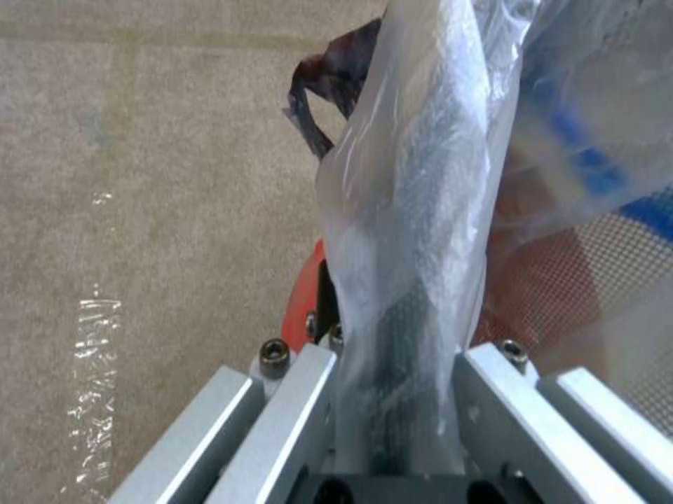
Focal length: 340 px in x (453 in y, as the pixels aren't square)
- lens-to-surface at (155, 92) distance: 55.8cm.
- lens-to-surface at (273, 64) distance: 66.0cm.
- lens-to-surface at (48, 390) distance: 34.0cm.
- lens-to-surface at (183, 29) distance: 65.1cm.
